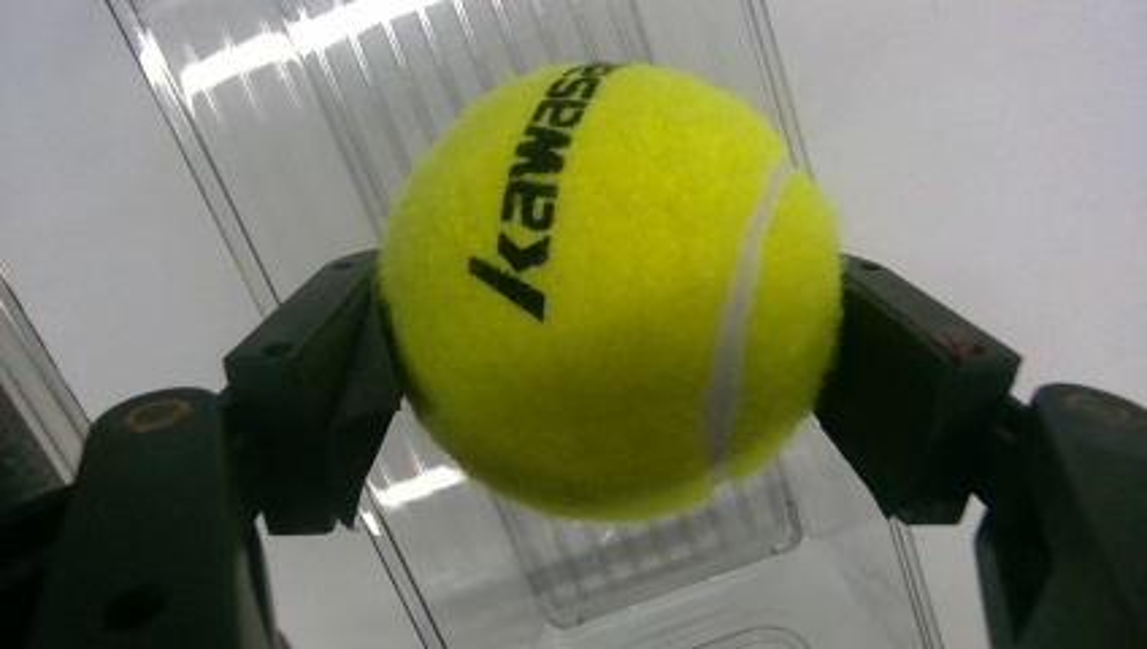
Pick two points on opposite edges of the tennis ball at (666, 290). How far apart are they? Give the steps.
Actual span: about 6.8 cm
Endpoints: (382, 290), (839, 290)
Apparent span = 839 - 382 = 457 px
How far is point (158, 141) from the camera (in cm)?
16.5
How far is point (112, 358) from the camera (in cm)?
17.6
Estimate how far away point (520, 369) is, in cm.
7.5
